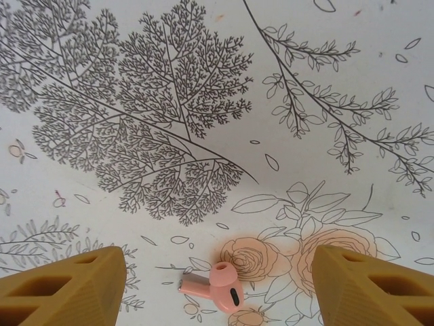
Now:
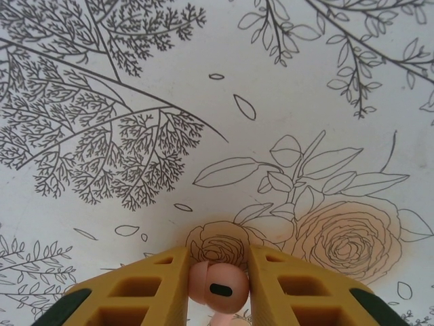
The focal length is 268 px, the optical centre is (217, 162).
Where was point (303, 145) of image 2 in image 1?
[309, 189]
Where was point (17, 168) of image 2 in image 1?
[109, 191]
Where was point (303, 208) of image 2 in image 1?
[307, 232]
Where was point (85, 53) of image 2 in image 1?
[170, 122]
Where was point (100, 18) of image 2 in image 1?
[184, 102]
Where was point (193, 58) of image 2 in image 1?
[241, 130]
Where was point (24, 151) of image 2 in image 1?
[117, 180]
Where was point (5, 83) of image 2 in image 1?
[114, 137]
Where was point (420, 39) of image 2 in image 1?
[387, 128]
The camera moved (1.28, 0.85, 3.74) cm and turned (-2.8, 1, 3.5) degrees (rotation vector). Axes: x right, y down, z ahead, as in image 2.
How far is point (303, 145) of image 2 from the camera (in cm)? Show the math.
In image 1: (309, 189)
Lens distortion: small
With the camera's turn undone = (309, 189) rotated by (2.8, -1, -3.5) degrees = (305, 170)
Parallax in y = 170 - 145 = 25 px
Pixels from centre = 170 - 162 = 8 px
Depth = (focal length * move down - pixels from centre * move ahead) / parallax = (268 * 0.85 - 8 * 3.74) / 25 = (227.8 - 29.92) / 25 = 197.88 / 25 = 7.9 cm
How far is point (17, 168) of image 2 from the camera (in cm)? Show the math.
In image 1: (109, 191)
Lens distortion: small
With the camera's turn undone = (109, 191) rotated by (2.8, -1, -3.5) degrees = (106, 185)
Parallax in x = 106 - 17 = 89 px
Pixels from centre = 106 - 217 = -111 px
Depth = (focal length * move right - pixels from centre * move ahead) / parallax = (268 * 1.28 - (-111) * 3.74) / 89 = (343.04 - (-415.14)) / 89 = 758.18 / 89 = 8.5 cm
